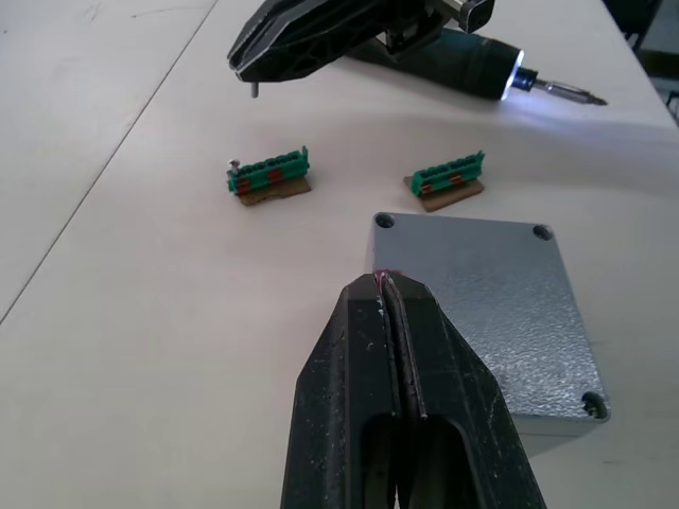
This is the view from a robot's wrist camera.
### So how far is point [469, 318] from point [227, 176] (cm)?
~16.7 cm

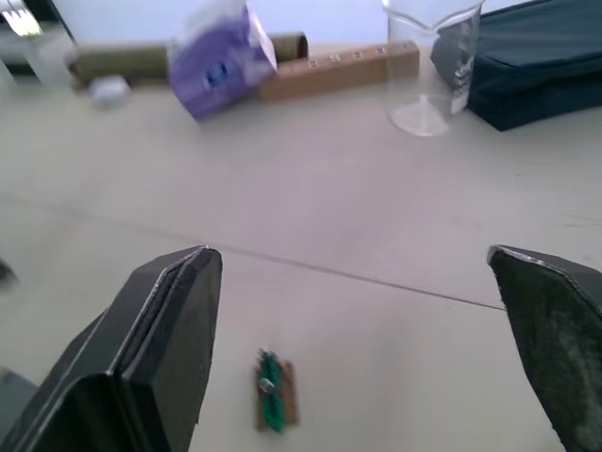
### So how far is point [147, 310] from point [194, 301] (cm)?
~1.2 cm

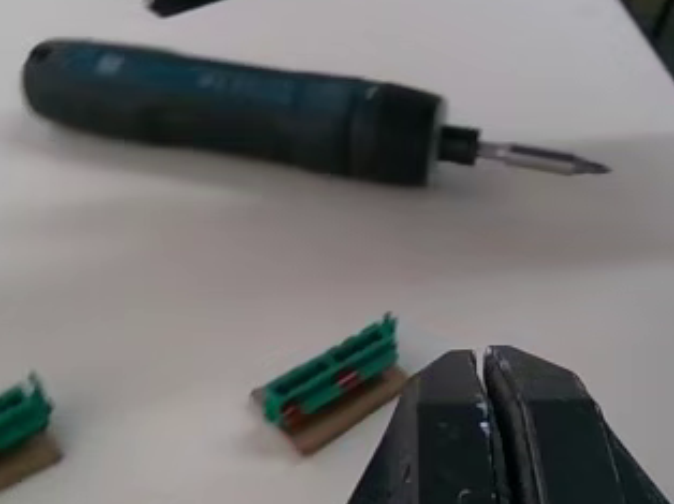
### So how far is point [548, 391] from point [7, 470] (cm)?
~19.4 cm

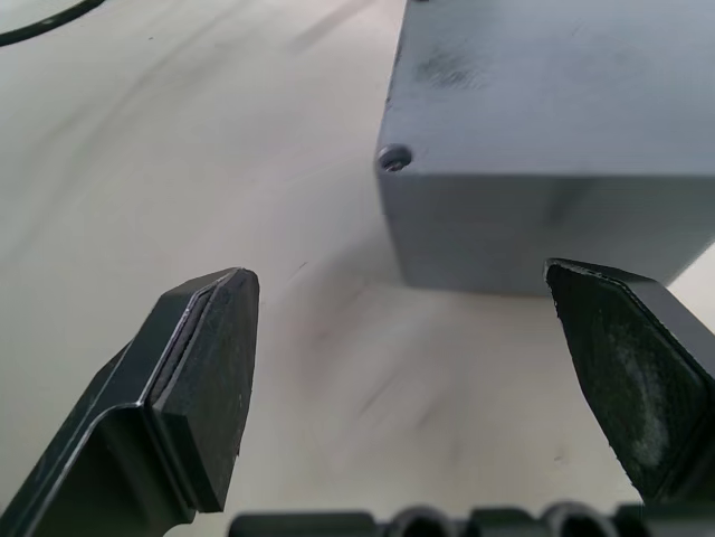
### So how far is point [221, 327] from point [221, 498] (cm)?
~2.7 cm

